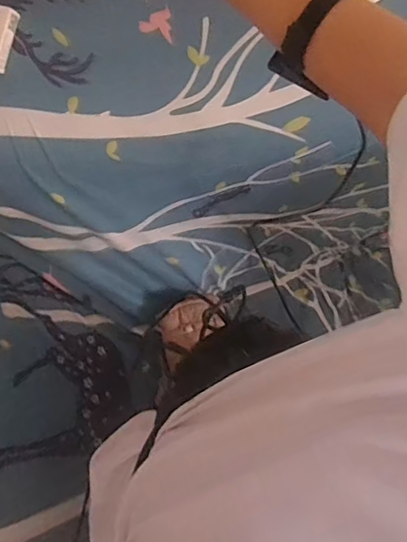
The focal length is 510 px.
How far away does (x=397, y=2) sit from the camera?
2.217ft

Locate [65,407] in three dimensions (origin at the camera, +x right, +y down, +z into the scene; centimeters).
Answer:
(-22.9, 20.7, 92.6)

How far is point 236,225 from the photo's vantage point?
865mm

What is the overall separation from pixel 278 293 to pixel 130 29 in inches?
22.10

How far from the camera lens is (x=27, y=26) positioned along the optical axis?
579mm

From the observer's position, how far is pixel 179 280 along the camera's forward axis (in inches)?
36.80

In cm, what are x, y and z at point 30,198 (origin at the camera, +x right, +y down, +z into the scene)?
(-24.8, -10.7, 72.0)

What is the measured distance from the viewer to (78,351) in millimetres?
928

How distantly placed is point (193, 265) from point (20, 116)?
1.390 ft

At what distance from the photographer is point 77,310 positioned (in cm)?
92.6

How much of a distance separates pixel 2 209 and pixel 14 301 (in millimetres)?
185

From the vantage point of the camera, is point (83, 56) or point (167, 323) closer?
point (83, 56)

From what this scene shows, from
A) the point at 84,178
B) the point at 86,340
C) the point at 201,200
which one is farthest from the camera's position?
the point at 86,340

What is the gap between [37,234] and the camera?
81.5 cm

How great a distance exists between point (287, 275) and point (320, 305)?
7.7 cm

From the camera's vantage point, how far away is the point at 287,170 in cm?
74.2

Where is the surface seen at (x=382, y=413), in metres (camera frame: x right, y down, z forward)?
(0.092, 0.067, 0.298)

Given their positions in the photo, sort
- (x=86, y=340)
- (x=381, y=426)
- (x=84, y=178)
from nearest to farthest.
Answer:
(x=381, y=426)
(x=84, y=178)
(x=86, y=340)

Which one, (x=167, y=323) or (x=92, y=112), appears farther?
(x=167, y=323)

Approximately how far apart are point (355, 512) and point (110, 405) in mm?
734

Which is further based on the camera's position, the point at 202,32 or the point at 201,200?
the point at 201,200

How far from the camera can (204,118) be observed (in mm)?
615

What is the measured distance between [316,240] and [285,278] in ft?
0.412
